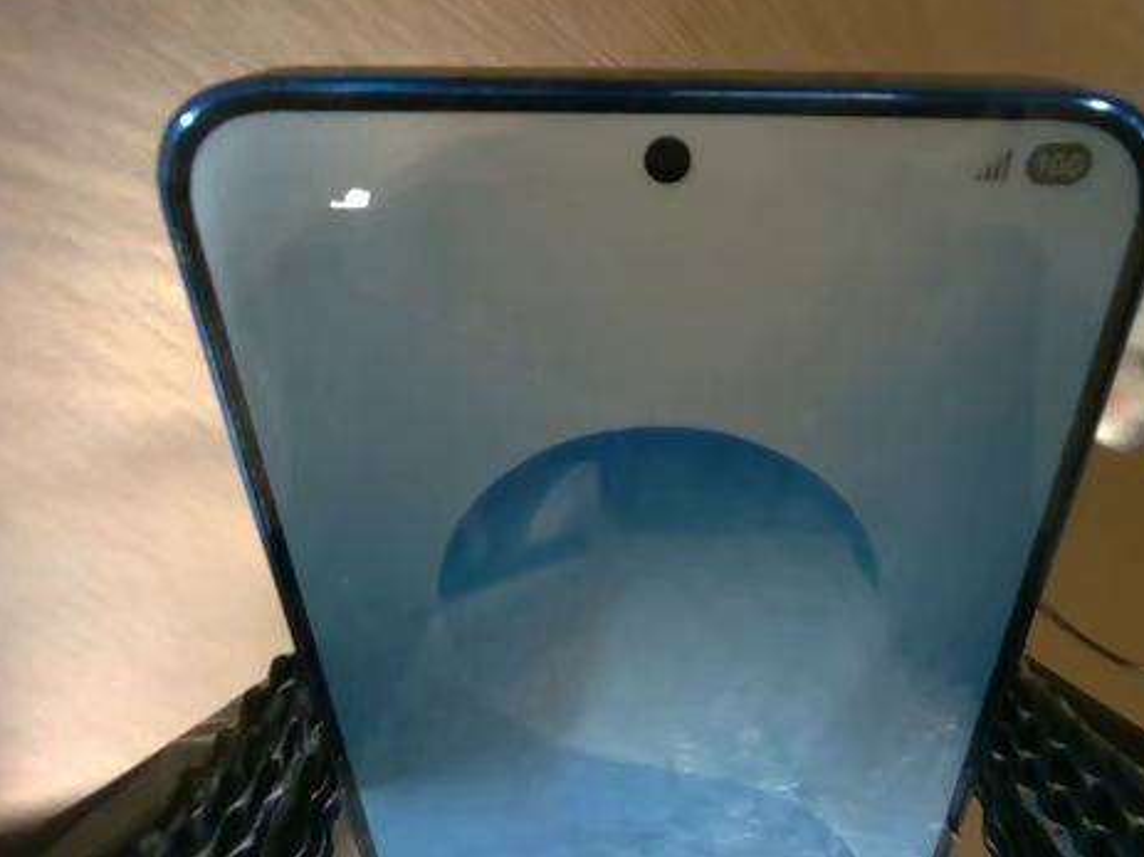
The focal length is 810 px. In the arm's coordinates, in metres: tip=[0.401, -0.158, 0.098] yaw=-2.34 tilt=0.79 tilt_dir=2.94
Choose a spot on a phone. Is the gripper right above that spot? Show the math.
Phone: pixel (660, 339)
Going straight down, the gripper lands at: (658, 700)
Offset right in the picture ≈ 0.011 m
Offset up in the picture ≈ 0.044 m
Picture right, in the arm's axes = (cos(yaw), sin(yaw)) = (cos(-2.34), sin(-2.34)) = (-0.696, -0.718)
Picture up, in the arm's axes = (-sin(yaw), cos(yaw)) = (0.718, -0.696)
Move = offset right · picture right + offset up · picture up = 0.011 · (-0.696, -0.718) + 0.044 · (0.718, -0.696) = (0.024, -0.039) m
Goal = tip + move = (0.401, -0.158) + (0.024, -0.039) = (0.425, -0.197) m
Length of the move = √(0.024² + (-0.039)²) = 0.046 m
Lined up (within 0.02 m)? 0.046 ≥ 0.02, so no
